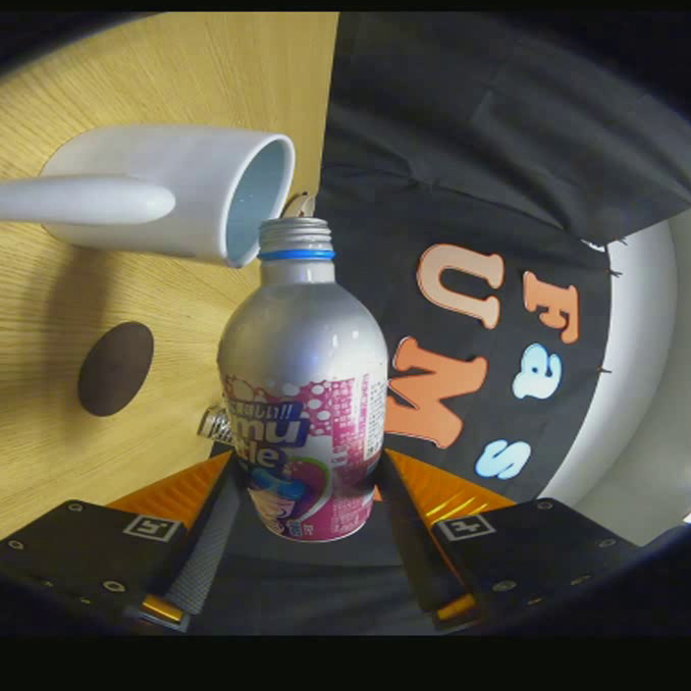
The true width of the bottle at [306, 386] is 2.3 inches.
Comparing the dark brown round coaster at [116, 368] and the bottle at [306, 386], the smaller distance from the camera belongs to the bottle.
